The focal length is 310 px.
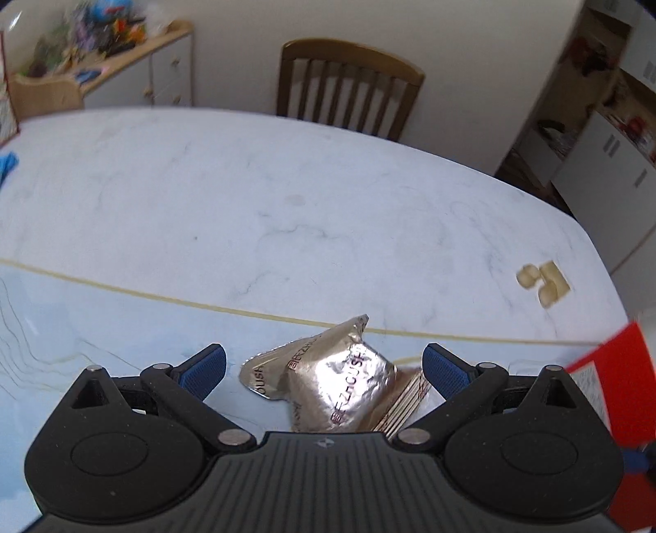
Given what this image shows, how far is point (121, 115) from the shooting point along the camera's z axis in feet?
1.167

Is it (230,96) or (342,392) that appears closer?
(342,392)

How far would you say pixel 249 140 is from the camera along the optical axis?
354 mm

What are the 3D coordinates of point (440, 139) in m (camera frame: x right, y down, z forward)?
(0.461, -0.536, 1.078)

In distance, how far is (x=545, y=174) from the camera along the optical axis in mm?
2067

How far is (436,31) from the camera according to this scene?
2.384 ft

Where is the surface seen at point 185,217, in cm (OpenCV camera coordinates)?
(-13.0, -5.2, 26.3)

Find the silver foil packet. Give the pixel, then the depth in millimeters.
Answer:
(328,381), 166 millimeters

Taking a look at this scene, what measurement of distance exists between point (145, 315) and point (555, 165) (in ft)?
9.395

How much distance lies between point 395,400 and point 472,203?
0.308 metres

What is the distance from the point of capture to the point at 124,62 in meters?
0.457

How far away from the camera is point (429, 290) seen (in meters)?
0.269

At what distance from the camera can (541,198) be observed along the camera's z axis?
2.001 metres

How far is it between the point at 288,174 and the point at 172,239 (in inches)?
5.79

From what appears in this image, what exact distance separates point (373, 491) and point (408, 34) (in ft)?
3.660

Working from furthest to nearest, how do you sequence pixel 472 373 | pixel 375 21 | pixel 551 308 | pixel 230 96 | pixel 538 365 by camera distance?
pixel 230 96
pixel 375 21
pixel 551 308
pixel 538 365
pixel 472 373

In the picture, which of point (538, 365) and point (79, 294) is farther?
point (538, 365)

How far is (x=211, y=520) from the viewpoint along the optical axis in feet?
0.116
